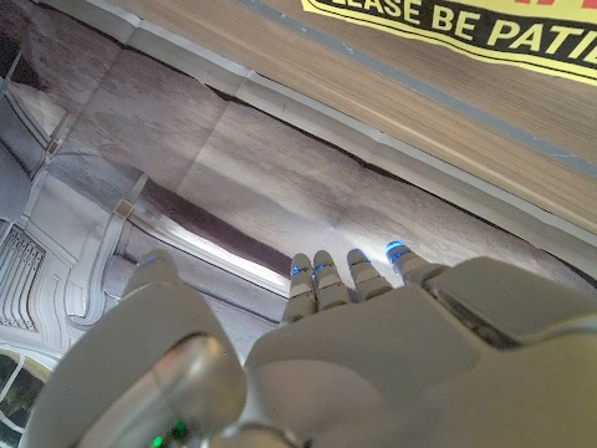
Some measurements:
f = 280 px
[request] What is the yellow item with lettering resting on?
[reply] It's on the brown wood-look surface.
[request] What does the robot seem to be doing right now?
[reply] Possibly reaching; no object in hand is visible.
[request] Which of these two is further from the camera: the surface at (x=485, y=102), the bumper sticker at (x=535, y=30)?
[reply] surface at (x=485, y=102)
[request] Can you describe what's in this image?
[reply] A grey robot hand with blue-tipped fingers is over a printed surface showing a building-like scene, next to a wood-look surface with a yellow and black sign.
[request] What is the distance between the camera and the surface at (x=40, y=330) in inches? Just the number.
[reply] 18.8
